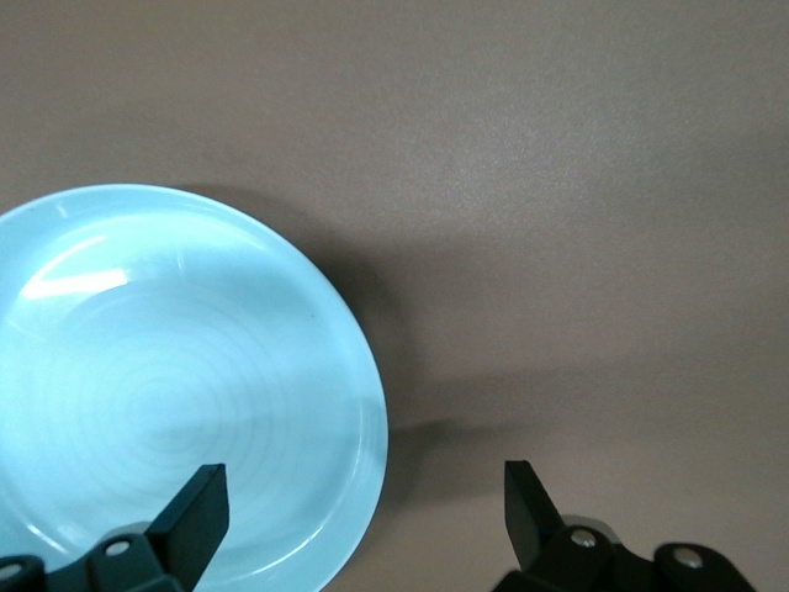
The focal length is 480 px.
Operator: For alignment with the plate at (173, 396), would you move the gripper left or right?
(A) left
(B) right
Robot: (A) left
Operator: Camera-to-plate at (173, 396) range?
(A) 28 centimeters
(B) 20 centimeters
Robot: (B) 20 centimeters
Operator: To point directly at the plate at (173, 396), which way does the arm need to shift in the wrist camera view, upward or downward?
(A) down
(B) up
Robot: (B) up
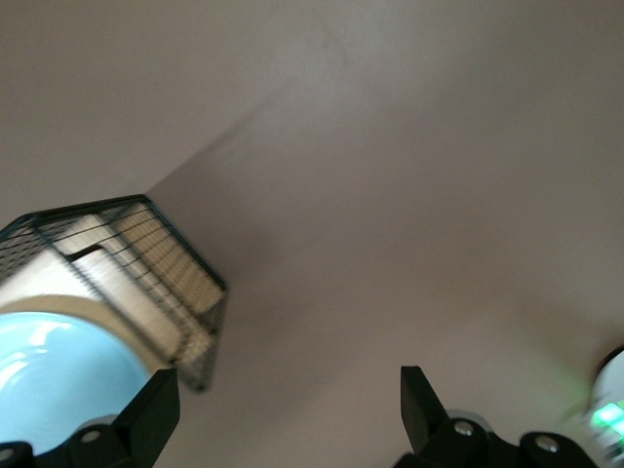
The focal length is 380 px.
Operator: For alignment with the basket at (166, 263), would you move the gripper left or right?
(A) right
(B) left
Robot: (B) left
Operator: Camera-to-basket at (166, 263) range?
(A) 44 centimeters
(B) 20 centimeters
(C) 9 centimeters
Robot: (A) 44 centimeters
